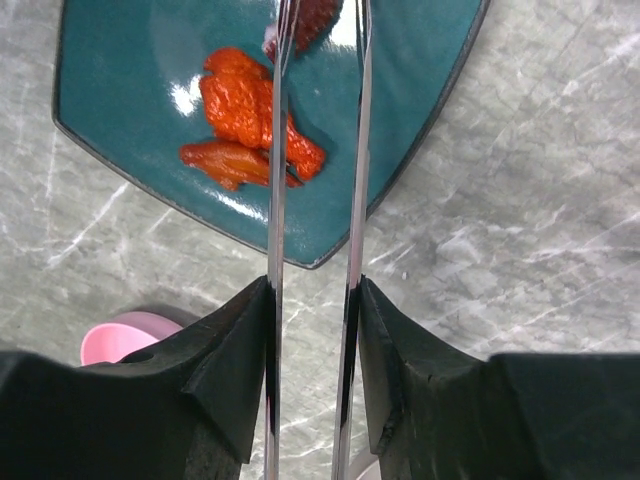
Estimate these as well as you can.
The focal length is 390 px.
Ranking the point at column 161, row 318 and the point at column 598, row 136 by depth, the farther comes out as the point at column 161, row 318.
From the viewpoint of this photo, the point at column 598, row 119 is 19.1 cm away.
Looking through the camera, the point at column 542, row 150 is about 20.0 cm away.
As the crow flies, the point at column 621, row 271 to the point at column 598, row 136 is 7.8 cm.
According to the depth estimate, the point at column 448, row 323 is 24.3 cm from the camera.
